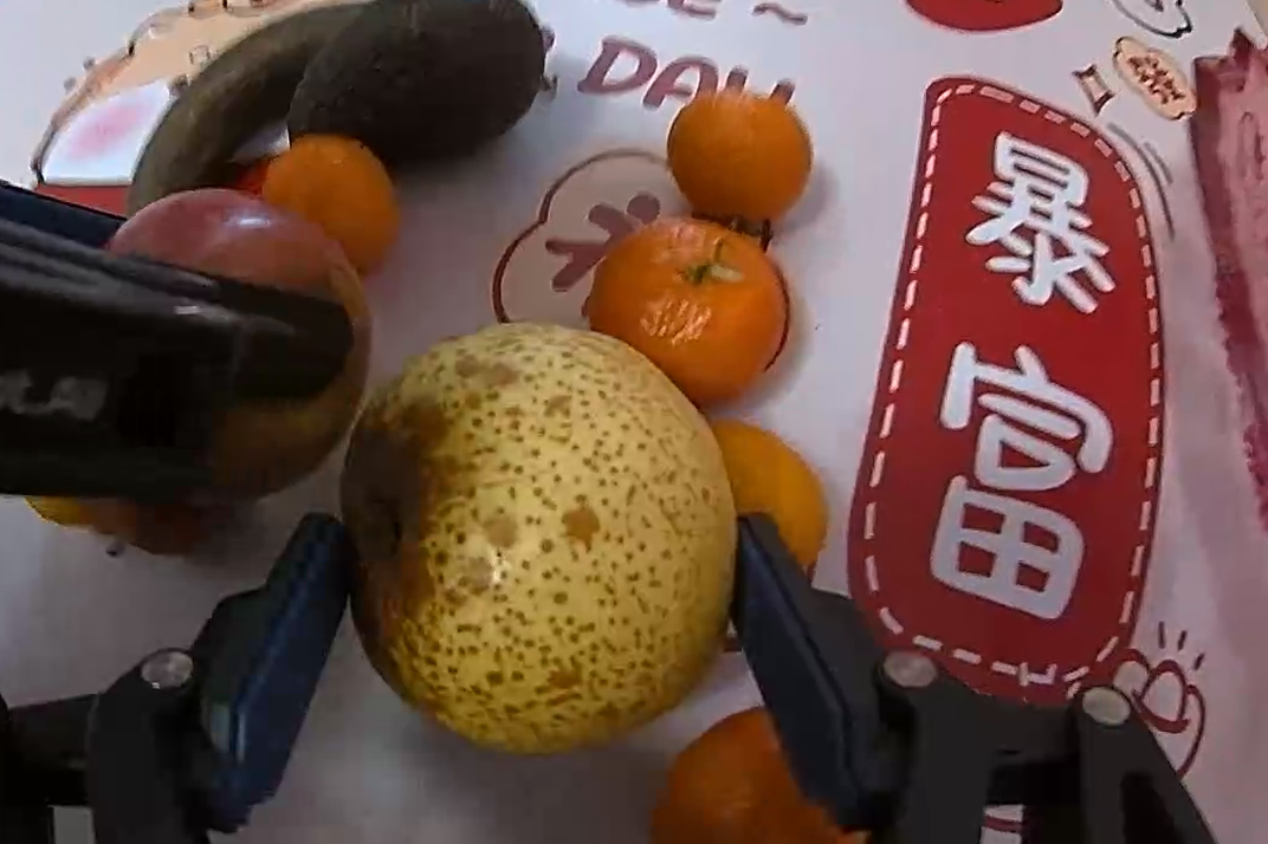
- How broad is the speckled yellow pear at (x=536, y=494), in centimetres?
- 5.7 cm
